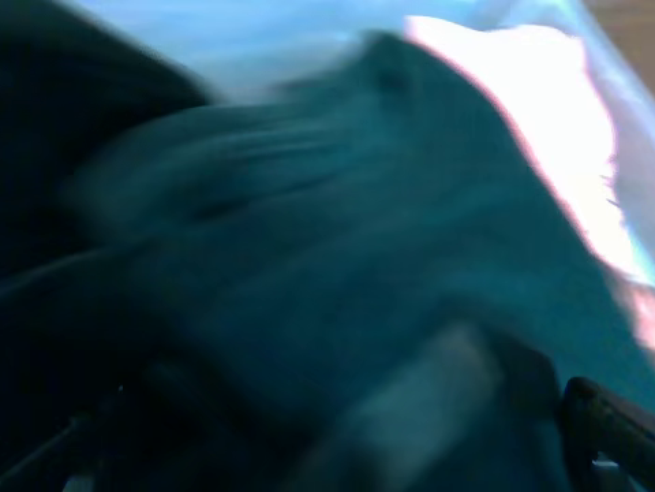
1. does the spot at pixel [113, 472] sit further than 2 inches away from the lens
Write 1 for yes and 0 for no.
1
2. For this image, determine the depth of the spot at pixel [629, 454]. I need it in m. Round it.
roughly 0.07 metres
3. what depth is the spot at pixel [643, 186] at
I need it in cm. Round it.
roughly 20 centimetres
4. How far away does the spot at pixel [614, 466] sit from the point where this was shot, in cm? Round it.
roughly 8 centimetres
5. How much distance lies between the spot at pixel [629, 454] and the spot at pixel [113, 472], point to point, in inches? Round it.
roughly 4 inches
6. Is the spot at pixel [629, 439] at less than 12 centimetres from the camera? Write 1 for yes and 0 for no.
1
